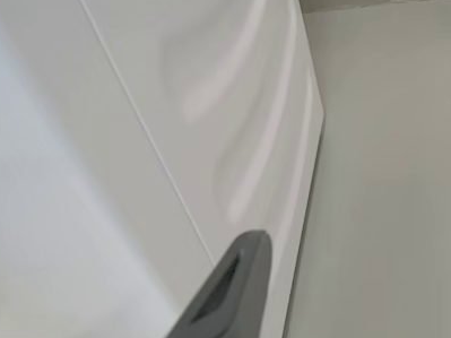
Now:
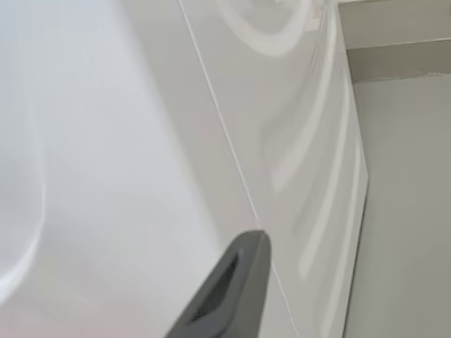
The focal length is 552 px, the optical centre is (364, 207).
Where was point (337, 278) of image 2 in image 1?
[283, 225]
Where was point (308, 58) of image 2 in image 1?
out of view
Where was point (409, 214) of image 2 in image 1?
[368, 153]
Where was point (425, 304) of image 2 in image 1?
[383, 251]
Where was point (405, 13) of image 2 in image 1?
out of view
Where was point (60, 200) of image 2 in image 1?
out of view
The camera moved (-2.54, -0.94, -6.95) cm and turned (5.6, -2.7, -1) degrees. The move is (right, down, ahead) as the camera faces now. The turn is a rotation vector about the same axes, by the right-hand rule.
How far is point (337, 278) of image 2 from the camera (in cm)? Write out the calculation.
In image 1: (283, 225)
Lens distortion: small
With the camera's turn undone = (283, 225) rotated by (-5.6, 2.7, 1) degrees = (308, 278)
Shift in x = 308 - 337 = -29 px
Pixels from centre = 308 - 364 = -56 px
Depth = (focal length · move right - pixels from centre · move ahead) / shift = (552 · (-2.54) - (-56) · (-6.95)) / (-29) = (-1402.08 - 389.2) / (-29) = -1791.28 / (-29) = 61.8 cm
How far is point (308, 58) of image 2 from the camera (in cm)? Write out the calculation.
In image 1: out of view, so can't triangulate
Depth ≈ 53.9 cm
